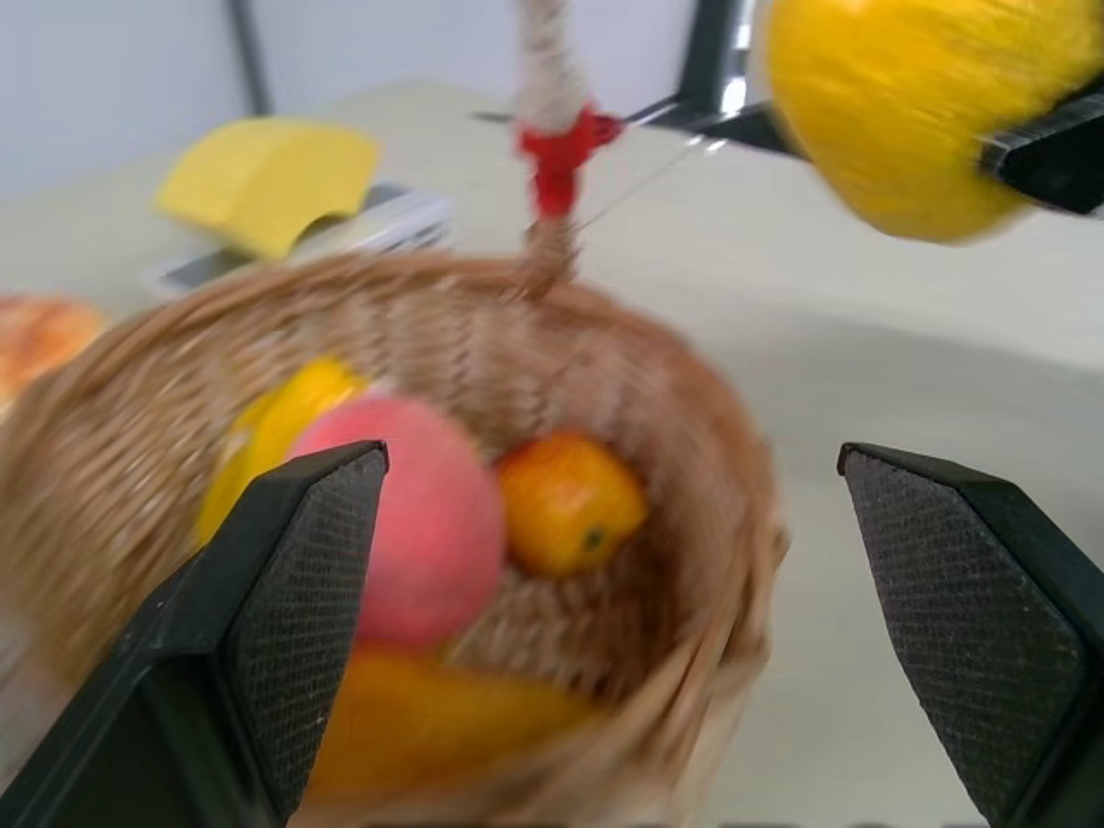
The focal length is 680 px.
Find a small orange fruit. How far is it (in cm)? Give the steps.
Location: (570, 502)
Edges: (564, 433), (584, 572)
Apparent size = sqrt((584 - 564)**2 + (572 - 433)**2) = 140 px
Real size ~ 4.8 cm
Depth = focal length * real size / apparent size = 680 * 4.8 / 140 = 23.3 cm
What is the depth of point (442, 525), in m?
0.171
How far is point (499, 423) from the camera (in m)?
0.269
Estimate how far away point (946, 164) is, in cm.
13.3
